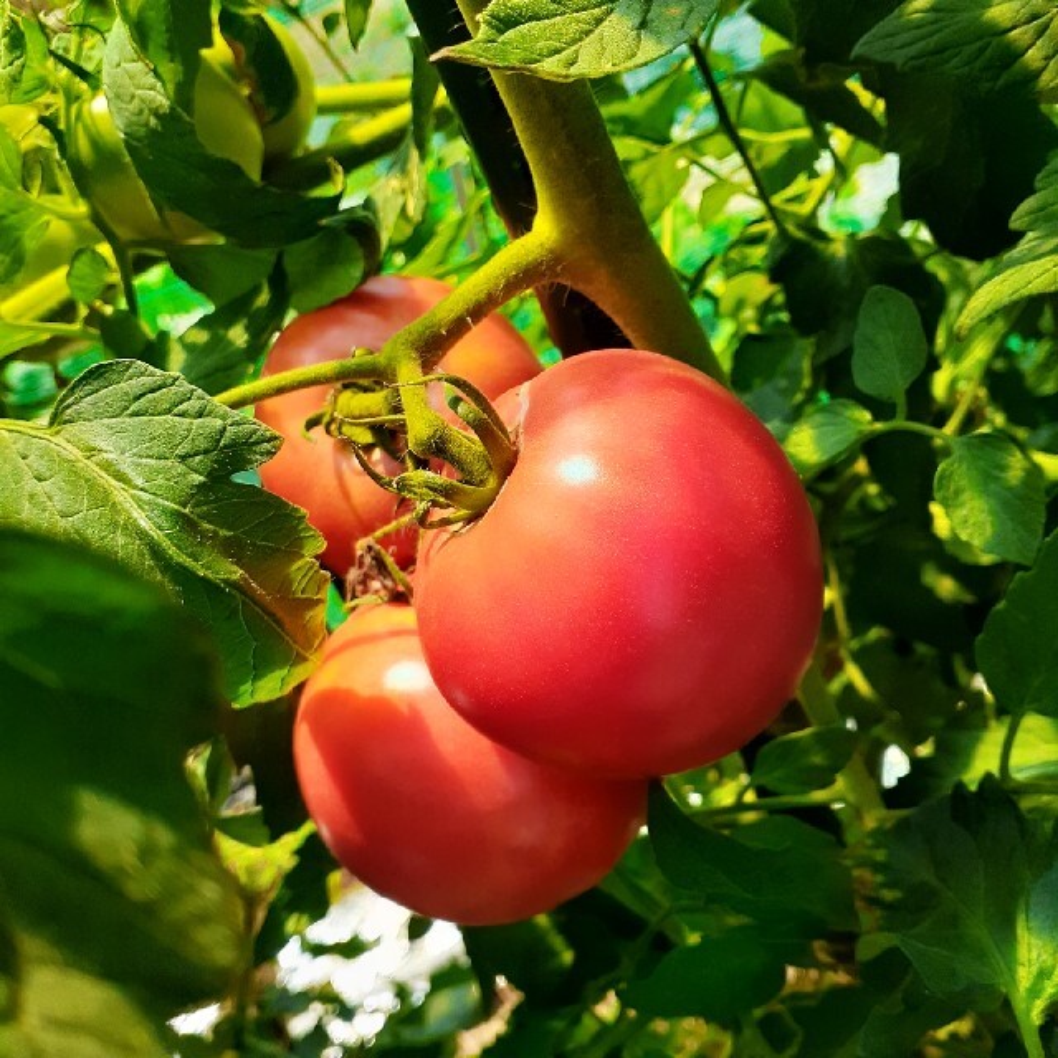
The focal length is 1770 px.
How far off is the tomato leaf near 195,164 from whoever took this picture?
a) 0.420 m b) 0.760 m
a) 0.420 m

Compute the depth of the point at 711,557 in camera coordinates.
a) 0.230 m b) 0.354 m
b) 0.354 m

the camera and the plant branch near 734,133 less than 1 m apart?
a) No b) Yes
b) Yes

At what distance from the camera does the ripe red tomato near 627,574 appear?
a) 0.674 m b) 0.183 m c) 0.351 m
c) 0.351 m

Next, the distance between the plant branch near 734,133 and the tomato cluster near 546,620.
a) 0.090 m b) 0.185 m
b) 0.185 m

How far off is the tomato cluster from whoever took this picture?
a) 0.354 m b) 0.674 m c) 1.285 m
a) 0.354 m

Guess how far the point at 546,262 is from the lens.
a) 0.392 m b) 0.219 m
a) 0.392 m

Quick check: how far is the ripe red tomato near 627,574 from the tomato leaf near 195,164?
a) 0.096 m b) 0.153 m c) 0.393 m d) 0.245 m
b) 0.153 m

